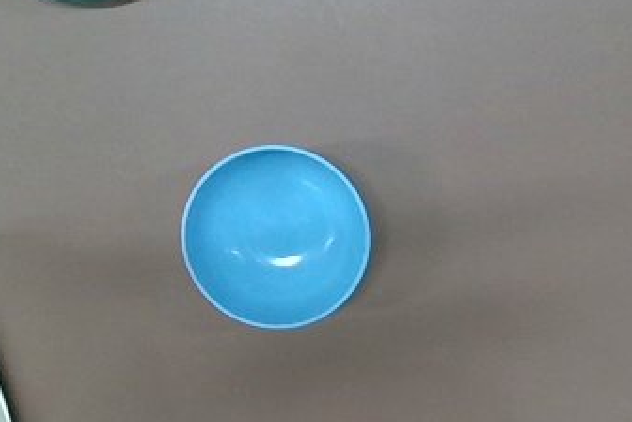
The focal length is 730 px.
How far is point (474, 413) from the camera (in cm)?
61.2
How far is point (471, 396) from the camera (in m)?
0.608
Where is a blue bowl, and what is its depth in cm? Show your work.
Location: (273, 228)
Opposite edges: (181, 236), (369, 236)
Size in pixels = 369 - 181 = 188 px
True size ≈ 13.6 cm
Distance = focal length · true size / size in pixels = 730 · 13.6 / 188 = 52.8 cm
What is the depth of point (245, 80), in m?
0.543
